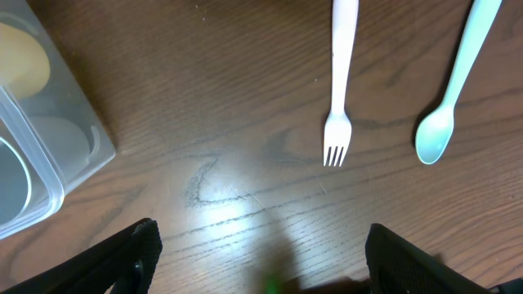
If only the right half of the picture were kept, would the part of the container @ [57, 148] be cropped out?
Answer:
yes
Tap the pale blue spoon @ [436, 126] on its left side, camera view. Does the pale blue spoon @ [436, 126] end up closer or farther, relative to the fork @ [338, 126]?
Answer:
farther
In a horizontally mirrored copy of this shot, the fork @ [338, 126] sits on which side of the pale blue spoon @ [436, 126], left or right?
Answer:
right
